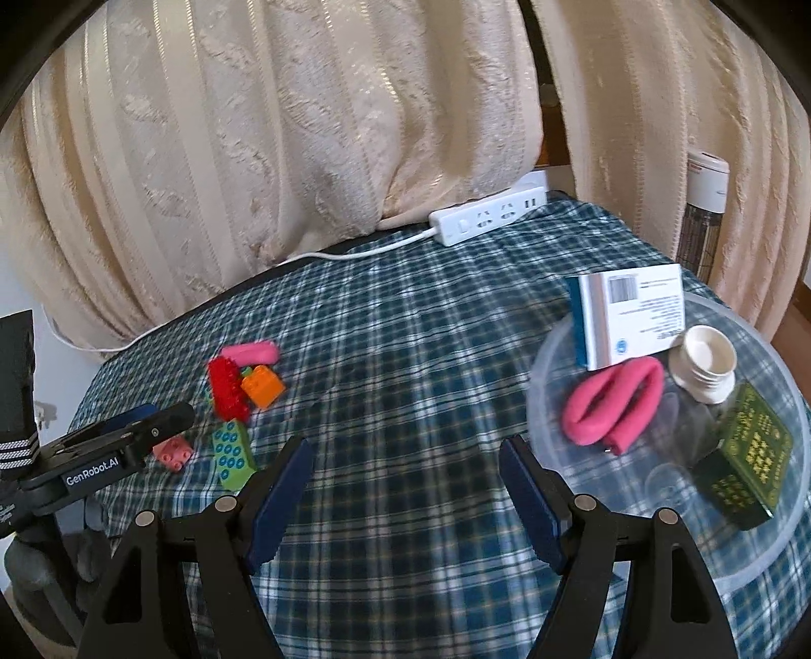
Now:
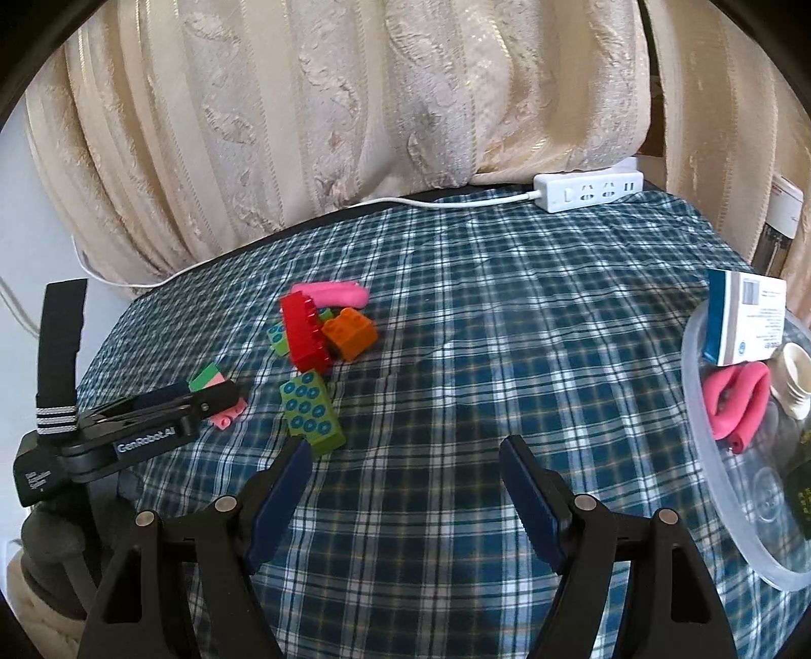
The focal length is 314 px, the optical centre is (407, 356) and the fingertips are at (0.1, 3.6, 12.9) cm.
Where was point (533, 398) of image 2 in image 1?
[397, 426]
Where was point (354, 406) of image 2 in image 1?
[265, 445]
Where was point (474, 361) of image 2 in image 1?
[353, 400]
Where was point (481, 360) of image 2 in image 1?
[358, 398]
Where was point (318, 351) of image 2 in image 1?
[236, 404]
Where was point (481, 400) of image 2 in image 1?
[355, 432]
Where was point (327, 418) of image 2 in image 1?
[242, 456]
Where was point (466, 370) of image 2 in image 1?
[346, 408]
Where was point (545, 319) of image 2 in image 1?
[418, 354]
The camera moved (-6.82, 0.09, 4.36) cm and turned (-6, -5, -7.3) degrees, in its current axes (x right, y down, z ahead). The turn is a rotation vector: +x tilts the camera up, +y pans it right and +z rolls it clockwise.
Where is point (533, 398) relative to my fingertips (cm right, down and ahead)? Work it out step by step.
Same point in image 1: (397, 426)
Lens distortion: too large to triangulate
Estimated depth ≈ 17.6 cm
Right of the camera ≈ 7.5 cm
Down from the camera ≈ 2.5 cm
From the fingertips = (right, down, depth) - fingertips = (7.5, 2.5, 17.6) - (0.1, 3.6, 12.9) = (7.4, -1.1, 4.7) cm
Would the fingertips close on that exact spot? no
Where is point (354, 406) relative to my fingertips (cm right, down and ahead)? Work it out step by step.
Same point in image 1: (265, 445)
Lens distortion: too large to triangulate
Estimated depth ≈ 20.4 cm
Right of the camera = (x - centre x) * depth / focal length = (354 - 407) * 20.4 / 314 = -3.4 cm
Down from the camera = (y - centre y) * depth / focal length = (406 - 356) * 20.4 / 314 = 3.2 cm
From the fingertips = (right, down, depth) - fingertips = (-3.4, 3.2, 20.4) - (0.1, 3.6, 12.9) = (-3.5, -0.4, 7.5) cm
Would the fingertips close on that exact spot? no
